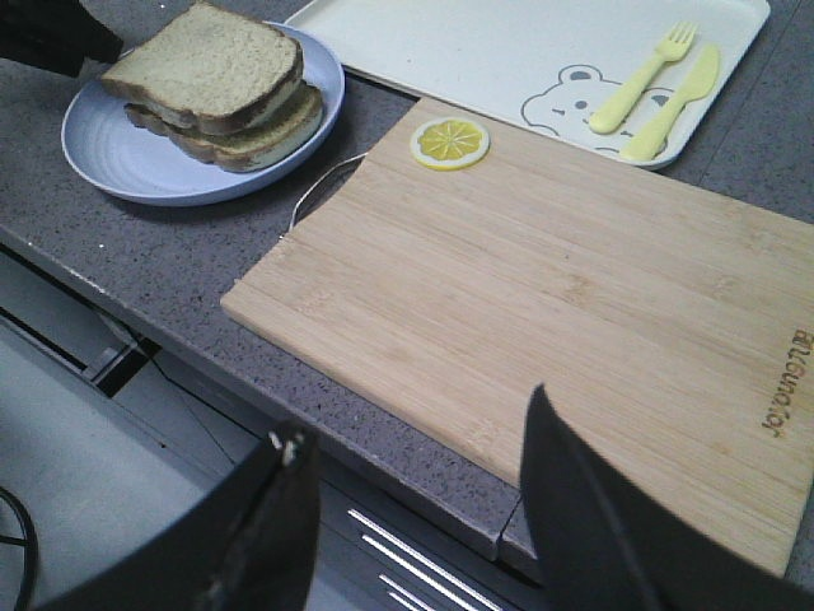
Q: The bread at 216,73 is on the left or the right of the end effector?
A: left
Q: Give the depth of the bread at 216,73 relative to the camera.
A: 47.7 centimeters
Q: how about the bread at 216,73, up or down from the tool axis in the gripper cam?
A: up
